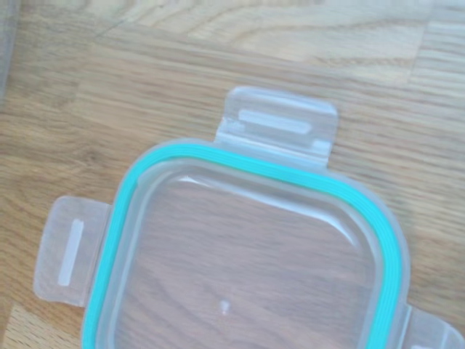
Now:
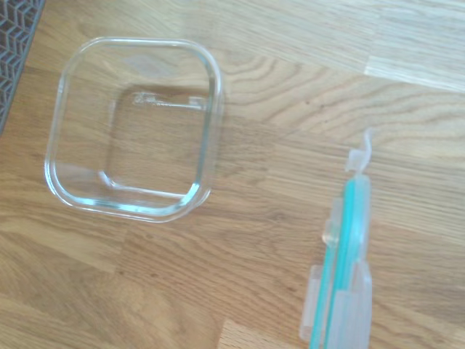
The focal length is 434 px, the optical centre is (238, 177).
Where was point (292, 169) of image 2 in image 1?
[111, 82]
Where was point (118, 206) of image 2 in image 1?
out of view
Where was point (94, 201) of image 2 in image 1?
out of view
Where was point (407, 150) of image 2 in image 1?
[273, 49]
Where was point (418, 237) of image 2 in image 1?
[278, 191]
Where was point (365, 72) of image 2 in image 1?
out of view
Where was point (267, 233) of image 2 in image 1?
[73, 181]
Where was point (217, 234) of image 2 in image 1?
[10, 181]
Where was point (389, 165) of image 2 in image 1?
[246, 74]
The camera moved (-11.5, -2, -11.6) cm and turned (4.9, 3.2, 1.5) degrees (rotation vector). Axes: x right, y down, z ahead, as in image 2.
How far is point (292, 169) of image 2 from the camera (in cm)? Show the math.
In image 1: (111, 82)
Lens distortion: small
Without the rotation = (111, 82) rotated by (-4.9, -3.2, -1.5) degrees = (84, 123)
Disparity in x = 84 - 292 = -208 px
Pixels from centre = 84 - 238 = -154 px
Depth = (focal length * move right - pixels from centre * move ahead) / disparity = (434 * (-11.5) - (-154) * (-11.6)) / (-208) = (-4991 - 1786.4) / (-208) = -6777.4 / (-208) = 32.6 cm
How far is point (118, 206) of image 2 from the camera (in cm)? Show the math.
In image 1: out of view, so can't triangulate
Depth: about 30.9 cm
